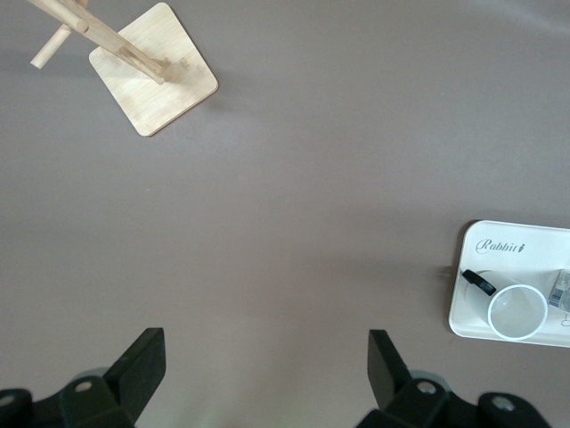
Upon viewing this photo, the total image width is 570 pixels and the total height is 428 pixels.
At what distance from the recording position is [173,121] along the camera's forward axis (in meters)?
0.592

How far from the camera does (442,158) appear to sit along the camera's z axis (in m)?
0.599

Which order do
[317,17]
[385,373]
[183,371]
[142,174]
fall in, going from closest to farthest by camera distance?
[385,373]
[317,17]
[142,174]
[183,371]

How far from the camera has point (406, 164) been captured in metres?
0.601

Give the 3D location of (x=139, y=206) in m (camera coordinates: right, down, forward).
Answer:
(-0.265, -0.020, 0.615)

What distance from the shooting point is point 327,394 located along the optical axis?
0.667m

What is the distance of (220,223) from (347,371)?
0.372 metres

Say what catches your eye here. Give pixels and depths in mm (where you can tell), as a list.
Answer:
- cream tray (498, 241): 618 mm
- cup (517, 312): 607 mm
- wooden rack (151, 80)

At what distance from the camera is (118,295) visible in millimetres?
640

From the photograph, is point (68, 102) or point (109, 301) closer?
point (68, 102)

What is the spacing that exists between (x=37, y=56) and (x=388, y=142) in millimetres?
497

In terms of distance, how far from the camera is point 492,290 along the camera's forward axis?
0.553 meters

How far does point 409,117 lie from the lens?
1.933 feet

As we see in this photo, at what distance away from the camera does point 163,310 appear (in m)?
0.644

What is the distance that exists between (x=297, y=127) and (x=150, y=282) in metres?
0.386

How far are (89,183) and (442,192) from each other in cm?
62.6

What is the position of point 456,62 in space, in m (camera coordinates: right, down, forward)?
(0.283, -0.260, 0.576)

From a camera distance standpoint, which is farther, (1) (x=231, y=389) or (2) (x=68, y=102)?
(1) (x=231, y=389)
